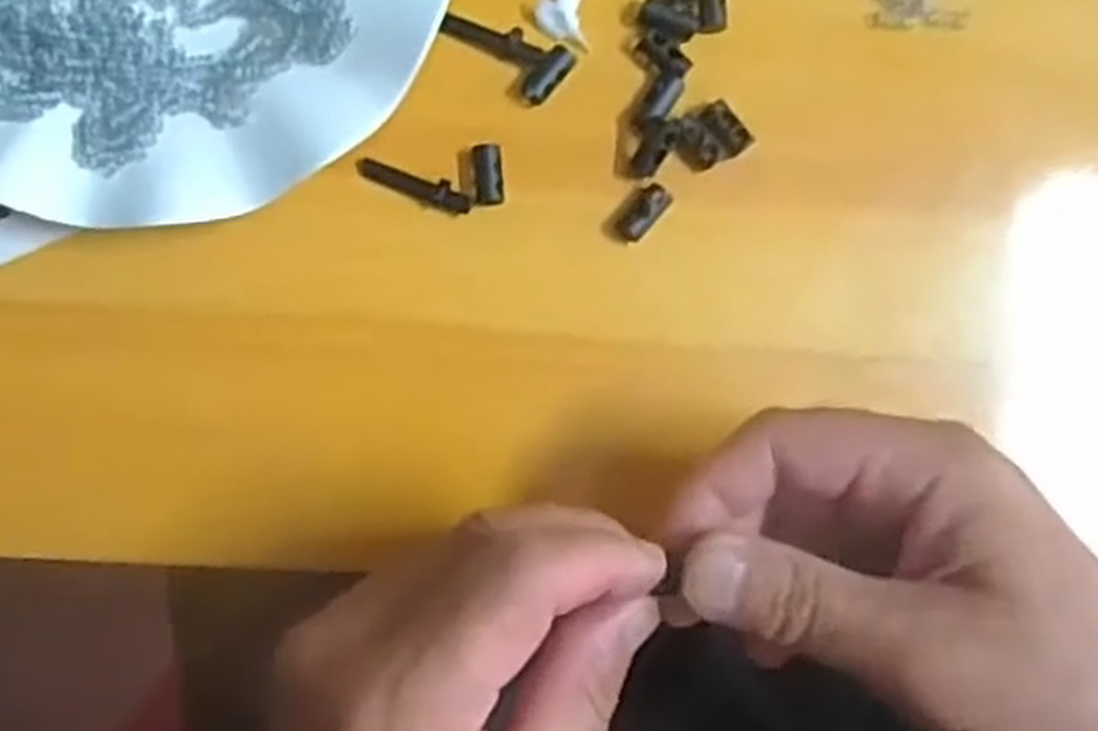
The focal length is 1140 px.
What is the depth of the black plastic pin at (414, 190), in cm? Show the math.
Opposite edges: (357, 170), (471, 204)
Physical span ≈ 3.7 cm
Span in the image = √((471 - 357)² + (204 - 170)²) = 119 px
Distance from the camera = focal length × physical span / span in the image = 1140 × 3.7 / 119 = 35.4 cm
